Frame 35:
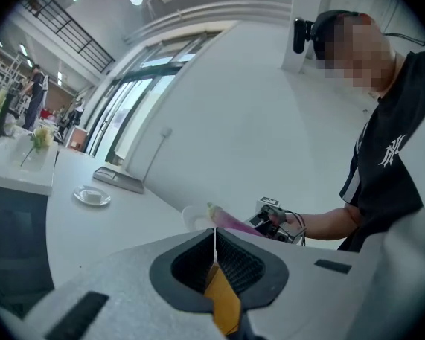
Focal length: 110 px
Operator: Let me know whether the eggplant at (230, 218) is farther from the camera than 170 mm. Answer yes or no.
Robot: yes
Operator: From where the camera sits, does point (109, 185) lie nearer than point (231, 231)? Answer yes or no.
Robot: no
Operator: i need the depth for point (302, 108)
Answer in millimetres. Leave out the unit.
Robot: 794
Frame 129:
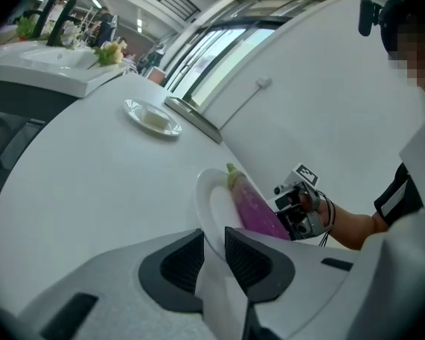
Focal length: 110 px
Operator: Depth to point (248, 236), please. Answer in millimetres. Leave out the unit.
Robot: 85
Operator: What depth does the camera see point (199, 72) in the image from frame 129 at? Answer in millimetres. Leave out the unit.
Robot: 1691
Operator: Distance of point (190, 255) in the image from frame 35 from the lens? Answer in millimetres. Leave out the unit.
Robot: 66
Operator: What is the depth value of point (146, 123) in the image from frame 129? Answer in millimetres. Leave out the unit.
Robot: 210
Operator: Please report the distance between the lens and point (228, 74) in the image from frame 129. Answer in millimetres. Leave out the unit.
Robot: 853
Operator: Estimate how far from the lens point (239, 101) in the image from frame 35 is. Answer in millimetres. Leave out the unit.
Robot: 925
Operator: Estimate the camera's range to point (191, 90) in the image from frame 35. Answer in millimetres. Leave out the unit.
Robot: 1072
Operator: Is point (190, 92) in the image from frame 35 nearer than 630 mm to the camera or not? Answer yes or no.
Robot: no
